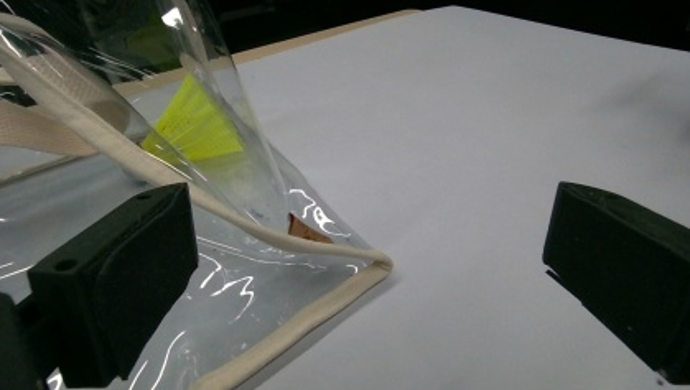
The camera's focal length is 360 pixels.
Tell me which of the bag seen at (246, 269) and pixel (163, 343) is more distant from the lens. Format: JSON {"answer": "bag seen at (246, 269)"}
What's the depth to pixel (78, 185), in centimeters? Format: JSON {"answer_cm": 24.9}
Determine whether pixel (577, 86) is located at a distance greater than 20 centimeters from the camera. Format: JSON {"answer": true}
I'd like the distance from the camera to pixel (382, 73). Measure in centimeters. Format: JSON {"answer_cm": 40.3}
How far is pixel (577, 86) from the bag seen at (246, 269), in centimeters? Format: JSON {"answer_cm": 38.3}
